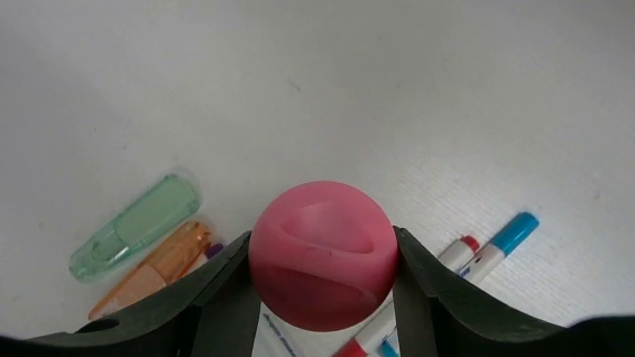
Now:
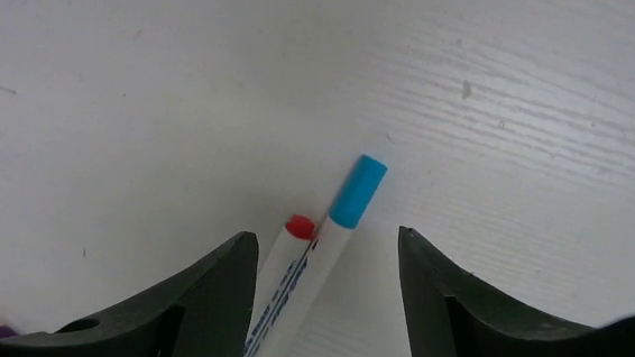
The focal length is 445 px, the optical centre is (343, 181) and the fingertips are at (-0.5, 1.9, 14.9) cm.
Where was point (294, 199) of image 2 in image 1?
[471, 224]
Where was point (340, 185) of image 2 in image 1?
[504, 226]
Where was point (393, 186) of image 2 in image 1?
[537, 238]
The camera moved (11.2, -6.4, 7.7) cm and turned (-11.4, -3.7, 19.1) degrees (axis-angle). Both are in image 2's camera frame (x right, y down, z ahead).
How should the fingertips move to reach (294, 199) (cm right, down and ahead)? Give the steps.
Same point in image 1: (471, 224)
Lens distortion: small
With the camera's turn undone = (471, 224) rotated by (11.4, 3.7, -19.1) degrees = (496, 86)
Disparity in x = 496 - 294 = 202 px
Pixels from centre = 496 - 343 = 153 px
Depth = (focal length * move right - pixels from centre * move ahead) / disparity = (445 * 11.2 - 153 * 7.7) / 202 = (4984 - 1178.1) / 202 = 3805.9 / 202 = 18.8 cm
Right of the camera = (x - centre x) * depth / focal length = (294 - 343) * 18.8 / 445 = -2.1 cm
Down from the camera = (y - centre y) * depth / focal length = (199 - 181) * 18.8 / 445 = 0.8 cm
Offset = (right, down, depth) - fingertips = (-2.1, 0.8, 18.8) - (-0.5, 1.9, 14.9) = (-1.6, -1.1, 3.9) cm
Would closing now pinch that exact spot? no
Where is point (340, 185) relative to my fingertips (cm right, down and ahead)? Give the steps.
Same point in image 1: (504, 226)
Lens distortion: small
With the camera's turn undone = (504, 226) rotated by (11.4, 3.7, -19.1) degrees = (530, 76)
Disparity in x = 530 - 340 = 190 px
Pixels from centre = 530 - 343 = 187 px
Depth = (focal length * move right - pixels from centre * move ahead) / disparity = (445 * 11.2 - 187 * 7.7) / 190 = (4984 - 1439.9) / 190 = 3544.1 / 190 = 18.7 cm
Right of the camera = (x - centre x) * depth / focal length = (340 - 343) * 18.7 / 445 = -0.1 cm
Down from the camera = (y - centre y) * depth / focal length = (185 - 181) * 18.7 / 445 = 0.2 cm
Offset = (right, down, depth) - fingertips = (-0.1, 0.2, 18.7) - (-0.5, 1.9, 14.9) = (0.4, -1.7, 3.8) cm
Would closing now pinch that exact spot? no
